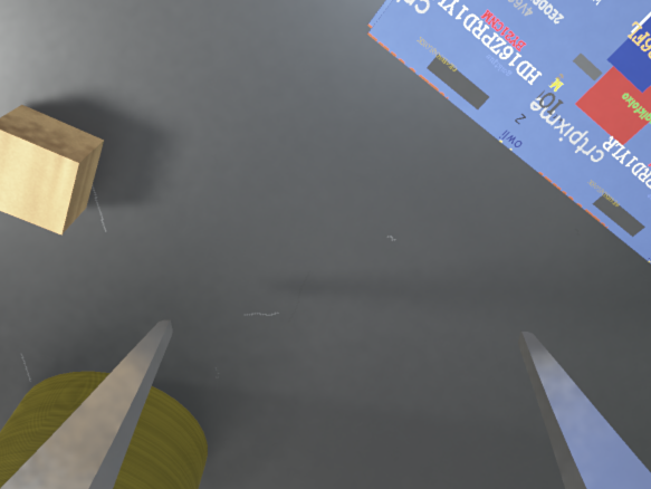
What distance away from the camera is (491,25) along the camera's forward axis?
12.5 centimetres

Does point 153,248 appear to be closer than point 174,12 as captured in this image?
No

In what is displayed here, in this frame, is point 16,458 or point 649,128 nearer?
point 649,128

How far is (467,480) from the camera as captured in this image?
0.763 feet

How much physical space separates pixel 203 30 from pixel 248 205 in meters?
0.051

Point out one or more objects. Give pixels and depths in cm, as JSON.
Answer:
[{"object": "block", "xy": [38, 169], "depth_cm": 14.8}]

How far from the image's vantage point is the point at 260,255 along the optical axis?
17.8 cm

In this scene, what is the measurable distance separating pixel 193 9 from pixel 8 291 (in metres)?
0.121

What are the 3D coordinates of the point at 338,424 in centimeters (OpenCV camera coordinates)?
(0.5, 7.2, 21.9)

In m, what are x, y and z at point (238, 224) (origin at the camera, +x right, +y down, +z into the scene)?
(-0.027, -0.006, 0.172)

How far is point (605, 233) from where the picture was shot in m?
0.165

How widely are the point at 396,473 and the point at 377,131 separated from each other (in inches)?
6.01

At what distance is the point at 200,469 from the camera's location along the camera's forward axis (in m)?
0.221

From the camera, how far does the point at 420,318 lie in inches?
7.37

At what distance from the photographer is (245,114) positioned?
15.3 centimetres

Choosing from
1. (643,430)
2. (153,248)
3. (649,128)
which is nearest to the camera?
(649,128)

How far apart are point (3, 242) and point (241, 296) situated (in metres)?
0.079

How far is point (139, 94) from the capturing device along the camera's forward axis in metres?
0.152
